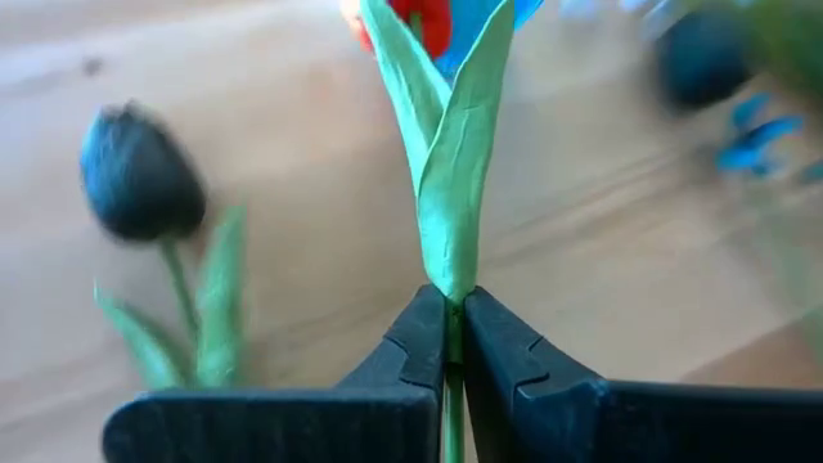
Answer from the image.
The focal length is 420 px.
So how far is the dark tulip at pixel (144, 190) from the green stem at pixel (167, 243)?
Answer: 25 millimetres
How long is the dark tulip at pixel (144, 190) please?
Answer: 48 millimetres
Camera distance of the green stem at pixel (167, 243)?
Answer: 156 millimetres
